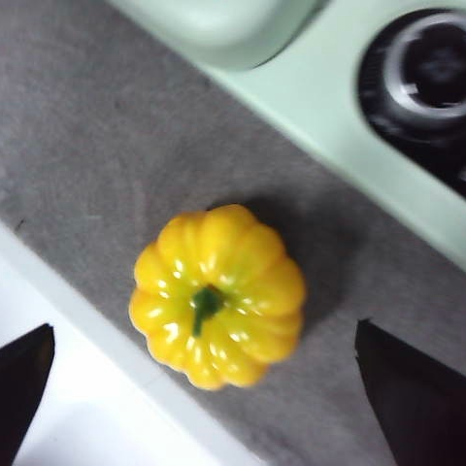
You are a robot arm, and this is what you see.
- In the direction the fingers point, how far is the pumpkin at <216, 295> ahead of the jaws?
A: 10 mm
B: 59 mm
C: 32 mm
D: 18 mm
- B
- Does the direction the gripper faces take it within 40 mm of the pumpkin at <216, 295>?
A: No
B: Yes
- B
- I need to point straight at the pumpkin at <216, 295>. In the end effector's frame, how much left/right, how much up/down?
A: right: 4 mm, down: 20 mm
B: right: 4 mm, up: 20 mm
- A
